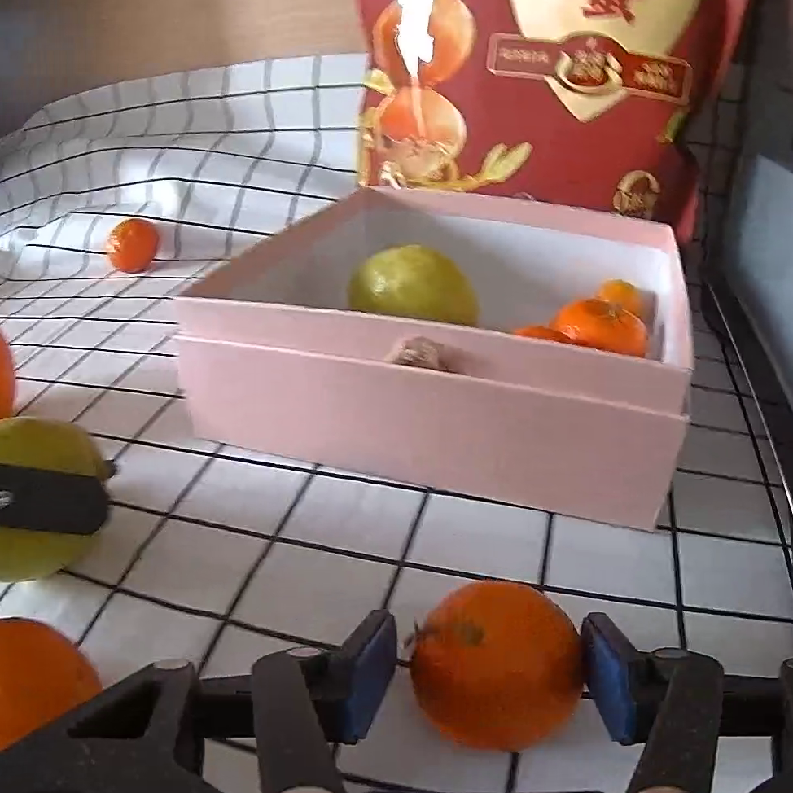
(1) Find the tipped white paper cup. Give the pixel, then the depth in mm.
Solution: I don't see a tipped white paper cup.
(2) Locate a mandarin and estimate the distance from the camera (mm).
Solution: (496,665), 117 millimetres
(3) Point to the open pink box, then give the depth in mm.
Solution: (431,421), 212 millimetres
